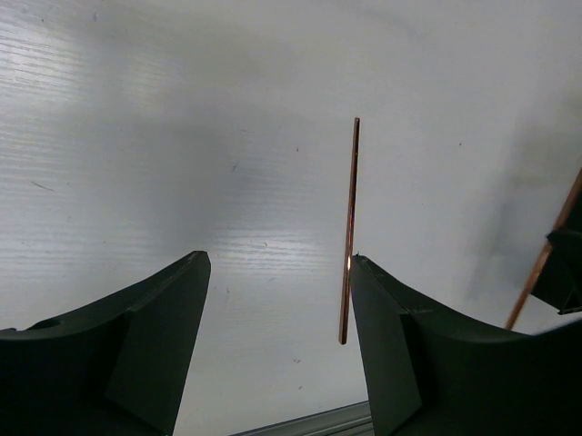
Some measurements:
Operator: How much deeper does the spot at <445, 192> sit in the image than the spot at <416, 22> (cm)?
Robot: 8.7
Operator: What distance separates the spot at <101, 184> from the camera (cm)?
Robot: 21.9
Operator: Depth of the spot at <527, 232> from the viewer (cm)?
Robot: 46.3
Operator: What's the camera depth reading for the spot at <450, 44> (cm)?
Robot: 29.7
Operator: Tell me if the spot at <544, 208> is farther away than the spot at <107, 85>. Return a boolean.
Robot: True
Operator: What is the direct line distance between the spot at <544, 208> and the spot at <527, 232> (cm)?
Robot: 3.6
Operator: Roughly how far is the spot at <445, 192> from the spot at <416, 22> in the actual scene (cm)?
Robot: 16.3
